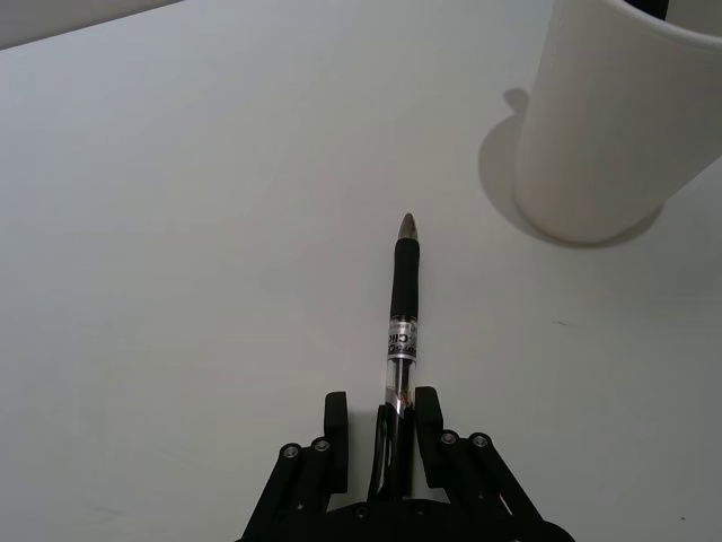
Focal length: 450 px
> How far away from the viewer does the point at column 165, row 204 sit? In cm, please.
18.7cm
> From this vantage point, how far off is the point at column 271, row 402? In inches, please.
6.1in
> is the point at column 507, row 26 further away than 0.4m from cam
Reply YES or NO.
NO
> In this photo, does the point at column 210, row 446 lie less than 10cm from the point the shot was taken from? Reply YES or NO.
NO
